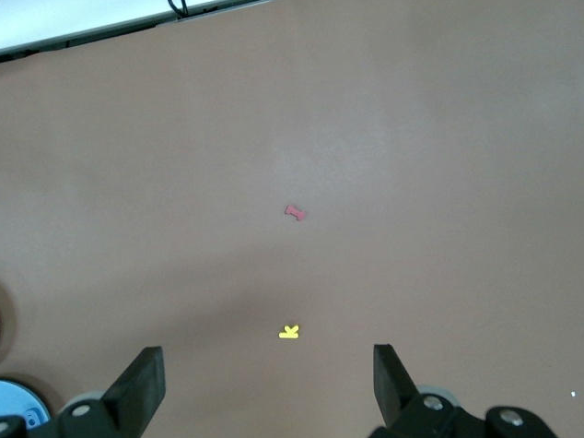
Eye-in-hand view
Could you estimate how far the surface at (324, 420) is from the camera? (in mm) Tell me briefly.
Roughly 635 mm.

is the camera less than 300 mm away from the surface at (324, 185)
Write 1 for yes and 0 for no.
0

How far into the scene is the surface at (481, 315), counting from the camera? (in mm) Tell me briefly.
The depth is 635 mm.

